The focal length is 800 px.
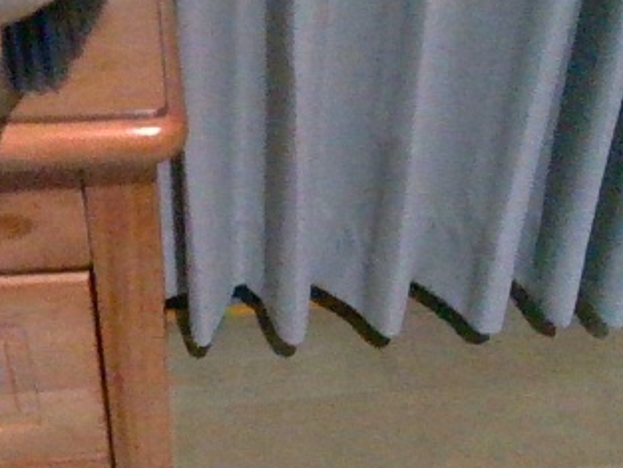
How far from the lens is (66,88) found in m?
0.391

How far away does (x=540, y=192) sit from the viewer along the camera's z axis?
92.5 cm

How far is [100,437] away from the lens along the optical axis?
49.8 cm

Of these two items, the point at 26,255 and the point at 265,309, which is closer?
the point at 26,255

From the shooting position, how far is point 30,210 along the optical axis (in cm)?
39.5

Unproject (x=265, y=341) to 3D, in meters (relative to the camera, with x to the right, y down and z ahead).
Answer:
(-0.059, 0.133, 1.003)

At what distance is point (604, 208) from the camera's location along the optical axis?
0.945 metres

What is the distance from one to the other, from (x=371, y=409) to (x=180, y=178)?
1.101ft

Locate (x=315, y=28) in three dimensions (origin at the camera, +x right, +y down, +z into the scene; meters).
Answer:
(0.003, -0.189, 0.720)

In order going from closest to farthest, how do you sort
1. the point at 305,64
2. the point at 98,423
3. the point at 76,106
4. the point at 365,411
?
the point at 76,106 < the point at 98,423 < the point at 305,64 < the point at 365,411

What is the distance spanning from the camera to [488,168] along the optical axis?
867mm

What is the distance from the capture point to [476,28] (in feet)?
2.623

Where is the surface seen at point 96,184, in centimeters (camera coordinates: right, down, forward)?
(-10.9, -2.5, 39.3)

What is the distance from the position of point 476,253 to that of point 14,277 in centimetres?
61.9

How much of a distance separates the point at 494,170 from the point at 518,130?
2.21 inches

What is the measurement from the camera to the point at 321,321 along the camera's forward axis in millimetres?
1037

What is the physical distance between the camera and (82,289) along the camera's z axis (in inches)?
16.92

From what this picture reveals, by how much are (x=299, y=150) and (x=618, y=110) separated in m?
0.329

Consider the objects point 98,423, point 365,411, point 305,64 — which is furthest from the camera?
point 365,411

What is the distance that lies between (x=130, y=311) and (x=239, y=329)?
585 mm

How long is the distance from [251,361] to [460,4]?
48.1 centimetres

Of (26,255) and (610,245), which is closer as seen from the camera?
(26,255)

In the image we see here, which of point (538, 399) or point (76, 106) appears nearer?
point (76, 106)
